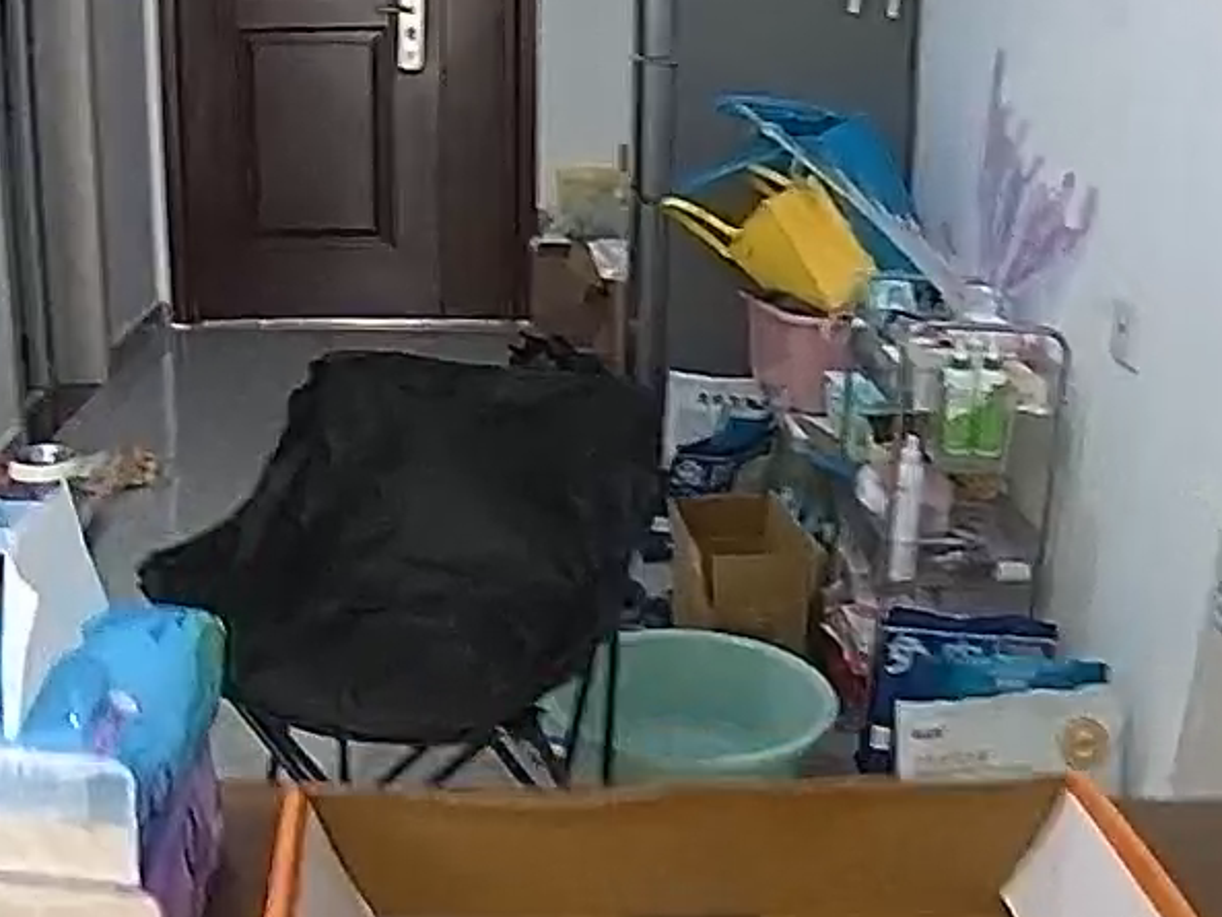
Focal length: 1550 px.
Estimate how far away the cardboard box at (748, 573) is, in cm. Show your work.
Real span ≈ 22.9 cm
Edge pixels: (674, 573), (819, 573)
Span in the image = 819 - 674 = 145 px
Depth = focal length · real span / span in the image = 1550 · 22.9 / 145 = 244.8 cm
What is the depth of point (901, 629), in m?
2.10
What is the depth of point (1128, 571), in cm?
181.7
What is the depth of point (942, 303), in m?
2.28
